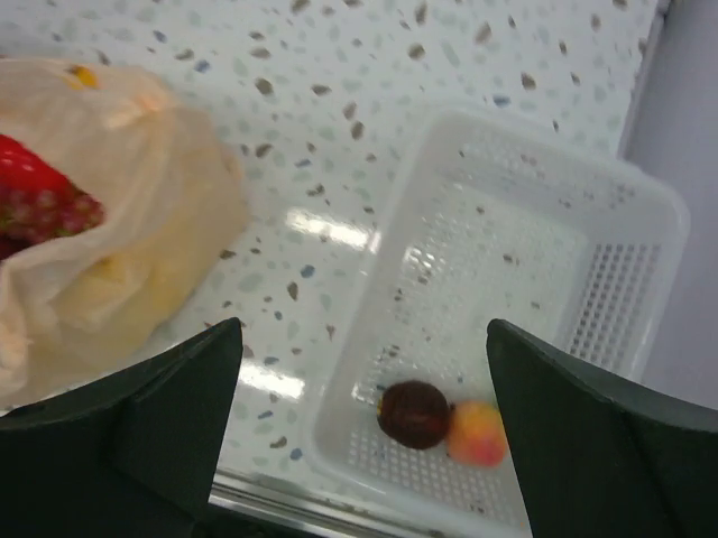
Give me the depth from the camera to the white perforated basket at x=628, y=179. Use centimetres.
~39.5 cm
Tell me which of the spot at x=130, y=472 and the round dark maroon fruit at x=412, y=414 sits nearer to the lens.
the spot at x=130, y=472
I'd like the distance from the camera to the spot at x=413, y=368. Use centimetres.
~47.7 cm
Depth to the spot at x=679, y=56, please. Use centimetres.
~51.4 cm
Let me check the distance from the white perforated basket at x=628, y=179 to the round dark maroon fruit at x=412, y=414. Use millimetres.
~291 mm
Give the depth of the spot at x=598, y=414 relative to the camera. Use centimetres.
~7.7 cm
